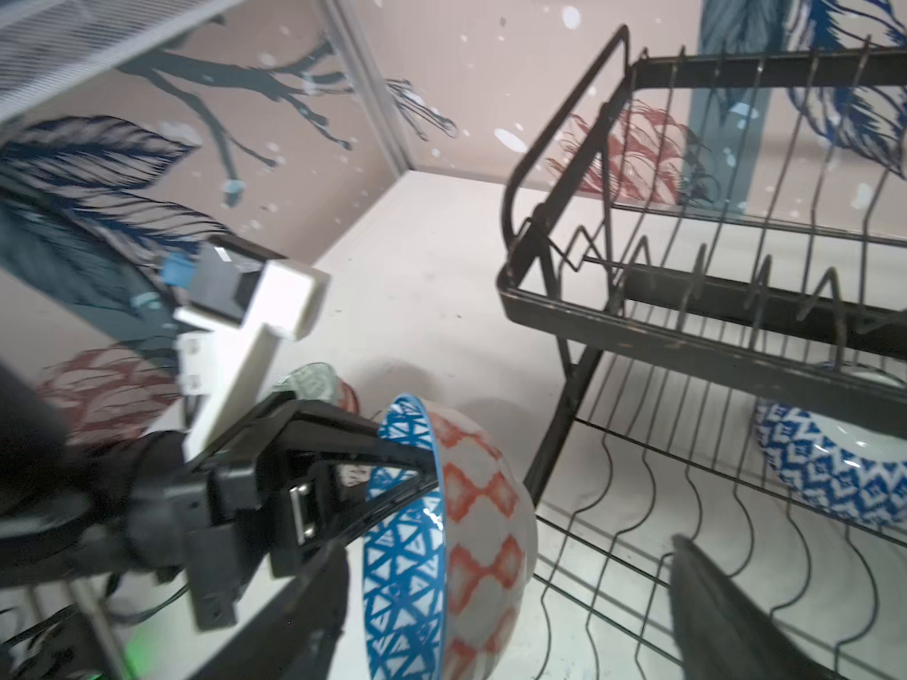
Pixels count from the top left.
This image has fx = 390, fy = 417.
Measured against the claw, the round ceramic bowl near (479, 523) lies left.
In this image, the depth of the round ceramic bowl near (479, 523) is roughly twelve centimetres.
